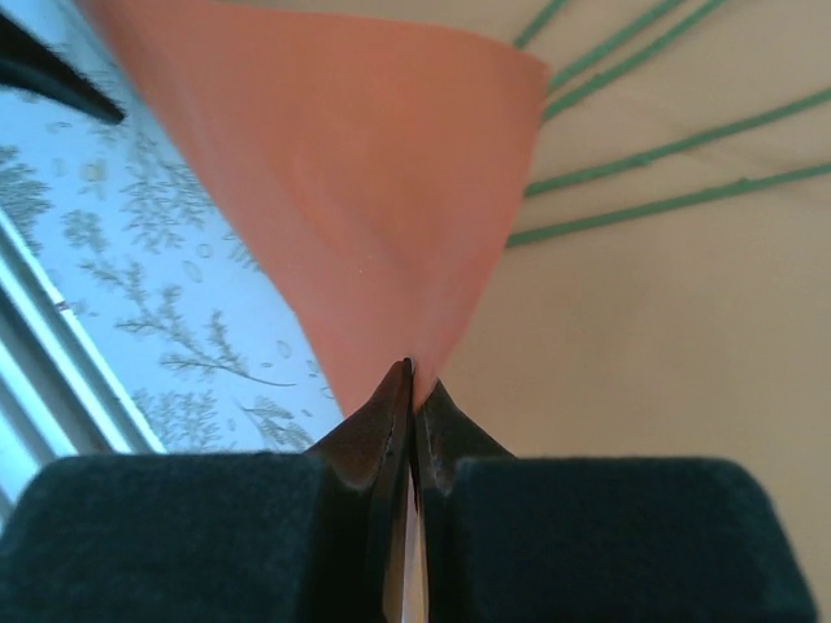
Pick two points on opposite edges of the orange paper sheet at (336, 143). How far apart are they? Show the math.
Real size ≈ 15.1 cm
Edge pixels: (226, 215), (493, 42)
Size in the image = sqrt((493 - 226)^2 + (215 - 42)^2) = 318 px
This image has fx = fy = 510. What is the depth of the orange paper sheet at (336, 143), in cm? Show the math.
Depth = focal length * real size / size in the image = 510 * 15.1 / 318 = 24.2 cm
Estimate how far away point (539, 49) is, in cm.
24.3
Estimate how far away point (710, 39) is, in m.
0.248
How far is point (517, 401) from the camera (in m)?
0.252
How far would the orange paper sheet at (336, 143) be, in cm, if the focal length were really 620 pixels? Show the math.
Depth = focal length * real size / size in the image = 620 * 15.1 / 318 = 29.4 cm
